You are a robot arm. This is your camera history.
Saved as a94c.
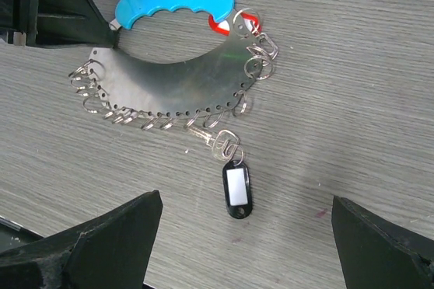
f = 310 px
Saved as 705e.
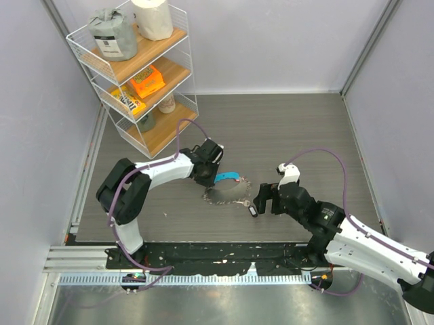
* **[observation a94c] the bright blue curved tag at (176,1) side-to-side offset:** left 63 mm
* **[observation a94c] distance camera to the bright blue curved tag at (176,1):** 265 mm
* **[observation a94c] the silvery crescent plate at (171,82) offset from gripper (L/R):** left 68 mm
